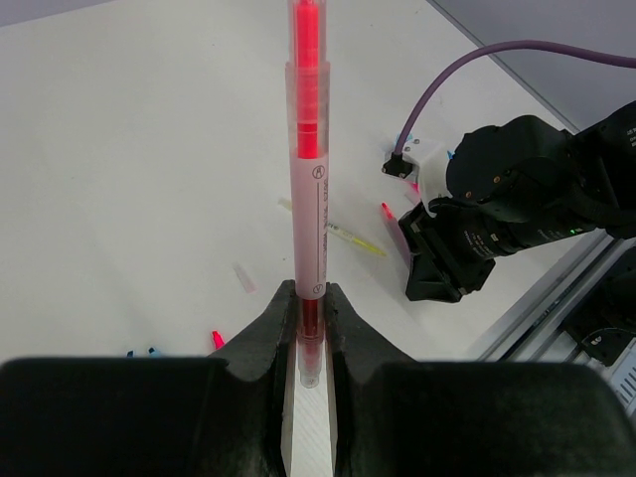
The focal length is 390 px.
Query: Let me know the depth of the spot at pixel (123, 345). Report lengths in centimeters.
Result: Somewhere near 37.6 cm.
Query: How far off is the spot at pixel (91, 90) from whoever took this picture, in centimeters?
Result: The depth is 50.0 cm.
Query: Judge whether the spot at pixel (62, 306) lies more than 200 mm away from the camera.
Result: Yep
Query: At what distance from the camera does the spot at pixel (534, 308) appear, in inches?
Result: About 19.1 in from the camera.
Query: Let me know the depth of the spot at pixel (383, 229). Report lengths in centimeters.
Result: Roughly 49.3 cm.
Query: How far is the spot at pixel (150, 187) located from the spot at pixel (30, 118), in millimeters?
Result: 175 mm
